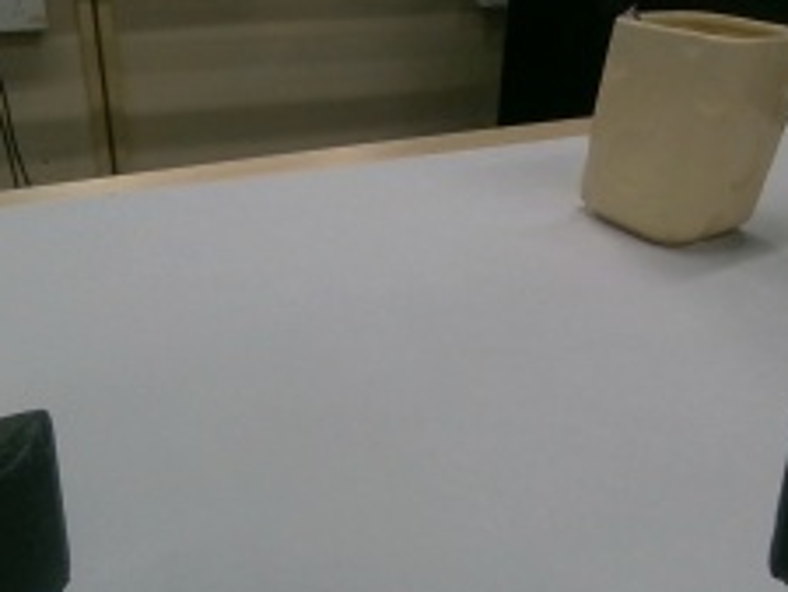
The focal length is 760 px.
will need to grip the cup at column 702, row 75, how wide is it 3.9 inches.
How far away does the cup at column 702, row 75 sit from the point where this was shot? 14.6 inches.
